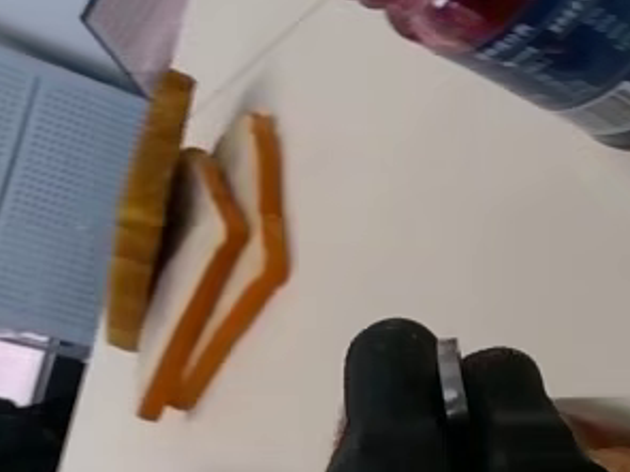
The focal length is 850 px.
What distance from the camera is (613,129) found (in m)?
0.162

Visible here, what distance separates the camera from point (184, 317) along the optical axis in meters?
0.370

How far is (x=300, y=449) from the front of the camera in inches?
11.41

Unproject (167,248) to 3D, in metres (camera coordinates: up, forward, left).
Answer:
(-0.007, 0.421, 0.072)

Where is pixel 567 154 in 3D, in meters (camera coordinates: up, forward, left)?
(0.020, 0.208, -0.062)

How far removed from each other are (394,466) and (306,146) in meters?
0.311

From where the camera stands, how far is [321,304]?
31.0cm

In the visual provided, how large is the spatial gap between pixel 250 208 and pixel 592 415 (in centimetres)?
22.3

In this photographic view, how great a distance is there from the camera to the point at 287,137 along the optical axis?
401 mm

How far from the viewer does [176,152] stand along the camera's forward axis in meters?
0.425

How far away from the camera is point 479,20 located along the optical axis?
141 mm

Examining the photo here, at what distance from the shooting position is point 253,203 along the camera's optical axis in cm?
37.2

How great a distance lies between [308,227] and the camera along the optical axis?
1.124 ft

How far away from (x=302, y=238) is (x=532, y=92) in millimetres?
195

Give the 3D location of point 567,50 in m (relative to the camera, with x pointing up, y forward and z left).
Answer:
(0.031, 0.143, -0.042)
